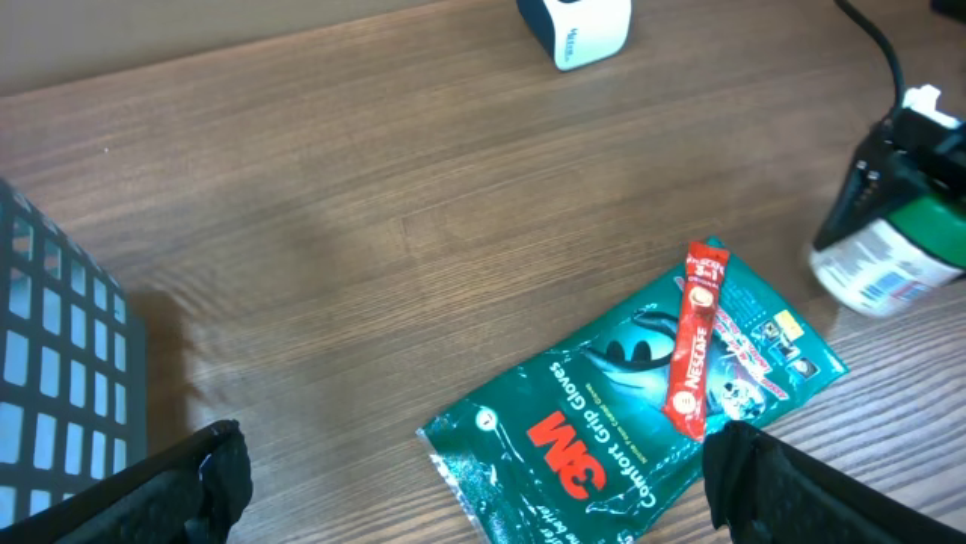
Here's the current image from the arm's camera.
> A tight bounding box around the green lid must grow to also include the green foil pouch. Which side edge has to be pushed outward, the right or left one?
left
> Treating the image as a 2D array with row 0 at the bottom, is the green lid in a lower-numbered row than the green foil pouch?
no
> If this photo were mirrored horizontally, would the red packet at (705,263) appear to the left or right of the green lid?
right
